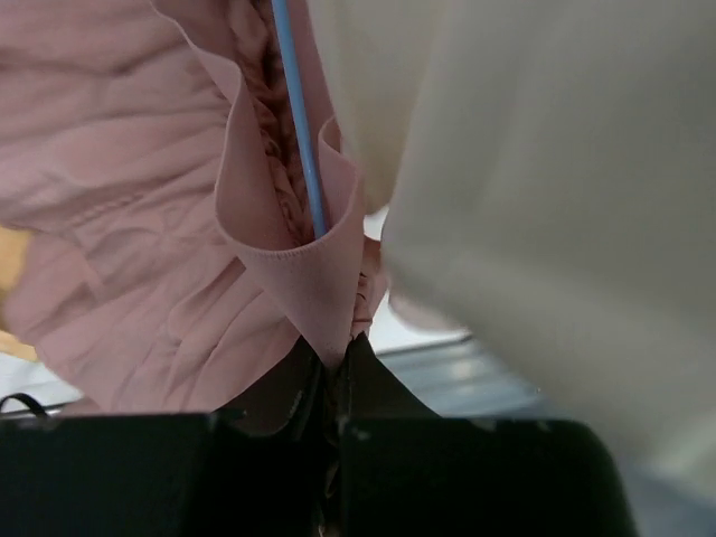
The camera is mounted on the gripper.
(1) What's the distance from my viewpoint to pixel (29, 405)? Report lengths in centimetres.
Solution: 33 centimetres
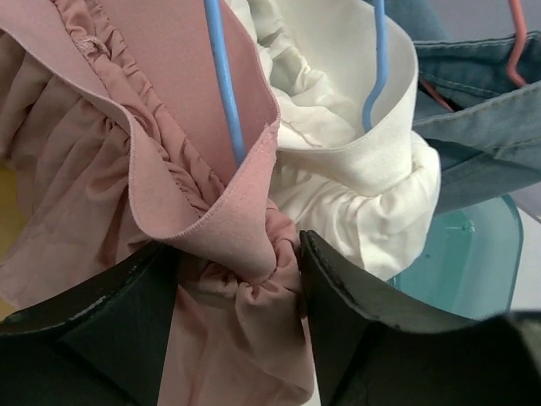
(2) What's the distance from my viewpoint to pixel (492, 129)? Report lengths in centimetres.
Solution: 20 centimetres
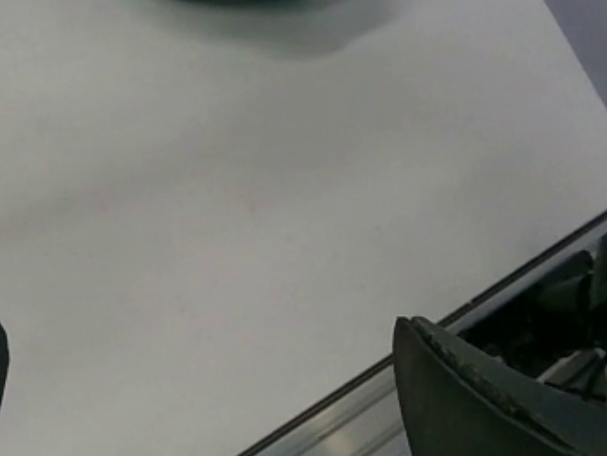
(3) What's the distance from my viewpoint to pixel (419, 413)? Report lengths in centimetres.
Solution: 13 centimetres
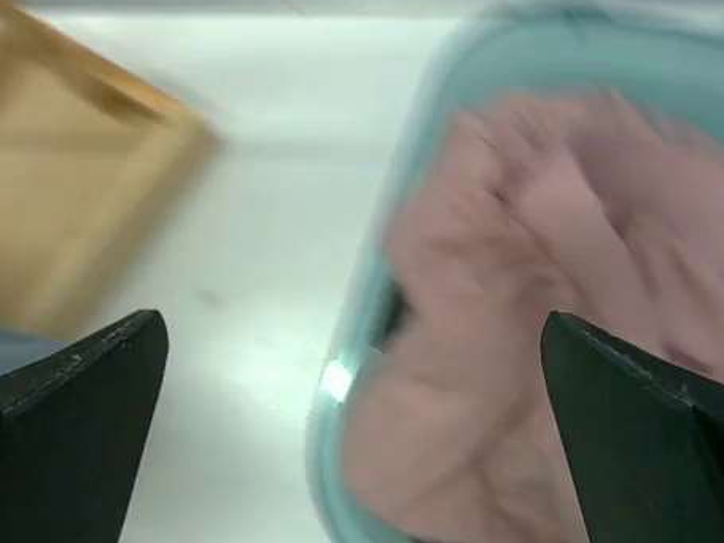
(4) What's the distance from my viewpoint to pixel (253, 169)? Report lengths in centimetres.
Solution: 52 centimetres
